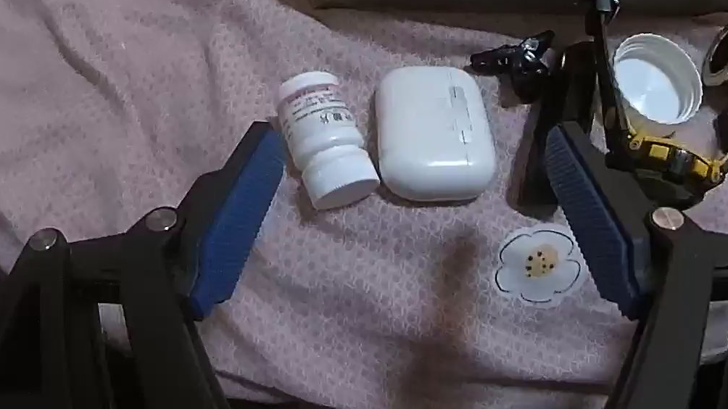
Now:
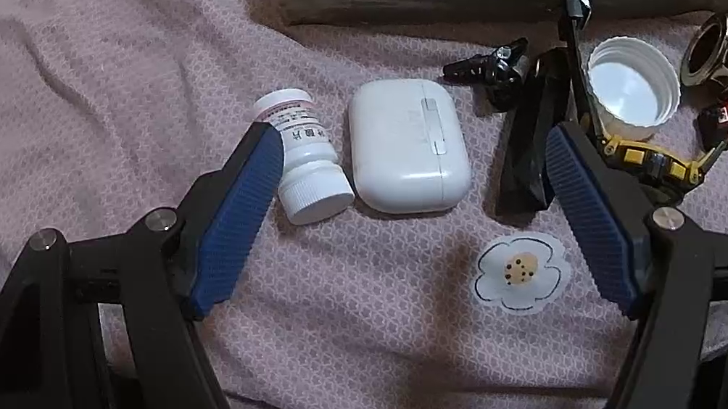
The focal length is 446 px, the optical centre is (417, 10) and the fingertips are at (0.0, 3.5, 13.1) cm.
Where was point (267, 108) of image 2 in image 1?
[293, 91]
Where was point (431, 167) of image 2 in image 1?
[457, 156]
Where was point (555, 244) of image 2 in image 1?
[573, 238]
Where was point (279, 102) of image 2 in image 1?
[306, 85]
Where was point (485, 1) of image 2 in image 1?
out of view
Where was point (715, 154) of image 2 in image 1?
out of view
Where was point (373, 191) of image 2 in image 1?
[398, 178]
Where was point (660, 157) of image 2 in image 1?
[684, 154]
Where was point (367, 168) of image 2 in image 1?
[392, 154]
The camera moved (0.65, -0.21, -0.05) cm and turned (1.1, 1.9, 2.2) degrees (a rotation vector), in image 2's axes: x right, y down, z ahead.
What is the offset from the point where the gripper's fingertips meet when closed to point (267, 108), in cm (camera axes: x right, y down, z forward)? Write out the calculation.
Same point in image 1: (293, 91)
Lens distortion: too large to triangulate
Depth by eye ≈ 15.6 cm
Right of the camera ≈ -5.6 cm
Down from the camera ≈ 3.6 cm
From the fingertips = (right, down, depth) - fingertips = (-5.6, 3.6, 15.6) - (0.0, 3.5, 13.1) = (-5.6, 0.1, 2.5) cm
Is that point where the fingertips would close? no
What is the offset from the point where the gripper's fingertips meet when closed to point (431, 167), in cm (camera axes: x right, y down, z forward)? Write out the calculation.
Same point in image 1: (457, 156)
Lens distortion: too large to triangulate
Depth by eye ≈ 15.4 cm
Right of the camera ≈ 0.5 cm
Down from the camera ≈ 5.7 cm
From the fingertips = (right, down, depth) - fingertips = (0.5, 5.7, 15.4) - (0.0, 3.5, 13.1) = (0.5, 2.2, 2.3) cm
Is that point where the fingertips would close? no
